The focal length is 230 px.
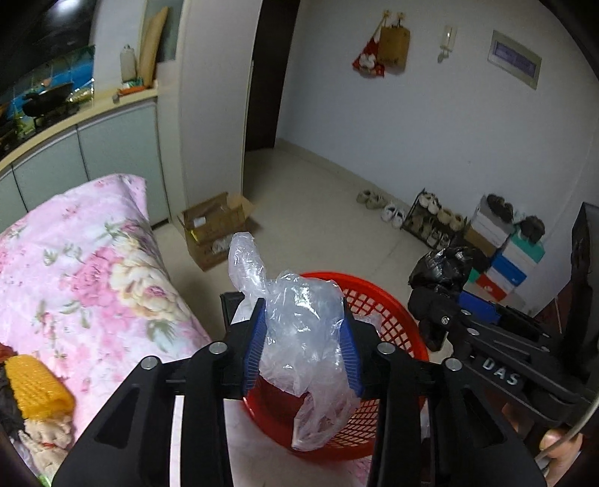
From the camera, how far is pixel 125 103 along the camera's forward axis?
60.0 cm

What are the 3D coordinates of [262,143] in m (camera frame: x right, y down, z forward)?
(-0.364, -1.056, 2.138)

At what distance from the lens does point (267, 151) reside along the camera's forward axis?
6.953ft

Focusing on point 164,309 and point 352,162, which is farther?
point 352,162

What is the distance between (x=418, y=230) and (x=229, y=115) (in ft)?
4.503

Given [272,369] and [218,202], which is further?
[218,202]

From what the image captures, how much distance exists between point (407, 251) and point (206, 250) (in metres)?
1.192

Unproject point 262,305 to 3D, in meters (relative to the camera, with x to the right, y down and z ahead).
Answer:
(-0.017, 0.026, 0.104)

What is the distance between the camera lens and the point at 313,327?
104 millimetres

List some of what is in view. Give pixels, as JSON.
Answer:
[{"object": "table", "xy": [75, 269]}]

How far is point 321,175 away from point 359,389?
198.4cm

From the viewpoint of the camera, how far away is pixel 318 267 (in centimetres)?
117.5

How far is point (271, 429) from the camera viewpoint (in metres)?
0.137

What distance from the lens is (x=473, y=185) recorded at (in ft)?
4.017

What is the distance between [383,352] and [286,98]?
2361mm

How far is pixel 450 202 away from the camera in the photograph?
4.644ft

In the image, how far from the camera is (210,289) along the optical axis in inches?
38.44

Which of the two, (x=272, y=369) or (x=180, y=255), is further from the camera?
(x=180, y=255)
